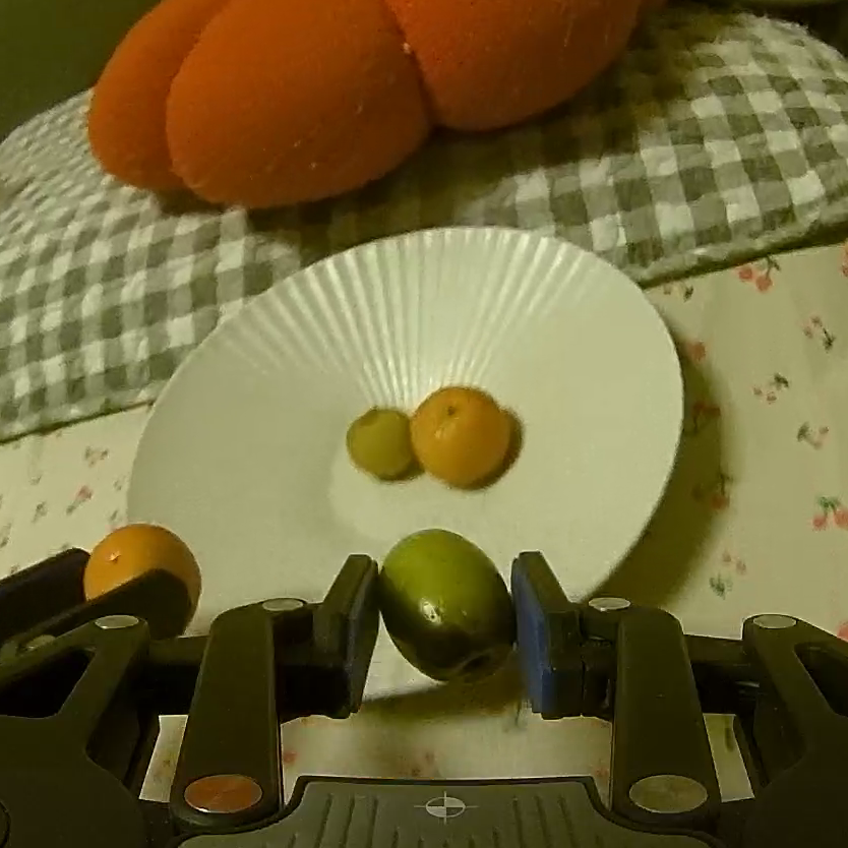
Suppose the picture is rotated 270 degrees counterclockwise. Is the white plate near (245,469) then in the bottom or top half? top
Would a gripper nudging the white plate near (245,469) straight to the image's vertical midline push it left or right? right
